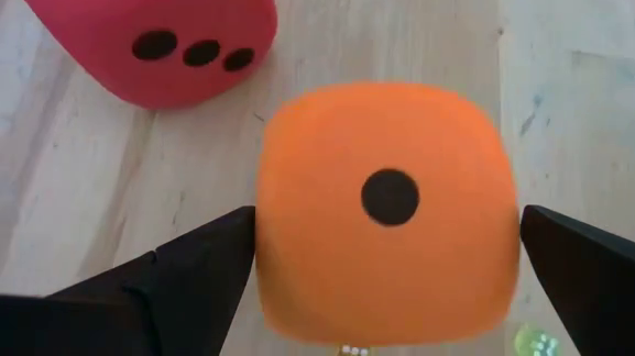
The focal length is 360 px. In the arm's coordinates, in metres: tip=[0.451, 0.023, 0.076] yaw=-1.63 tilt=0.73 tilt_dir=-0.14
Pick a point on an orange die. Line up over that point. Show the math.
Orange die: pixel (384, 213)
Where the gripper would land: (389, 222)
Error right in the image: about -0.002 m
Error up in the image: about 0.001 m
Image right, in the arm's axes = (cos(yaw), sin(yaw)) = (cos(-1.63), sin(-1.63)) = (-0.059, -0.998)
Image up, in the arm's axes = (-sin(yaw), cos(yaw)) = (0.998, -0.059)
Move = error right * image right + error up * image up = -0.002 * (-0.059, -0.998) + 0.001 * (0.998, -0.059) = (0.001, 0.002) m
New position = tip + move = (0.451, 0.023) + (0.001, 0.002) = (0.452, 0.025) m
Distance to move = sqrt(0.001^2 + 0.002^2) = 0.002 m
Already lined up (within 0.02 m)? 0.002 < 0.02, so yes
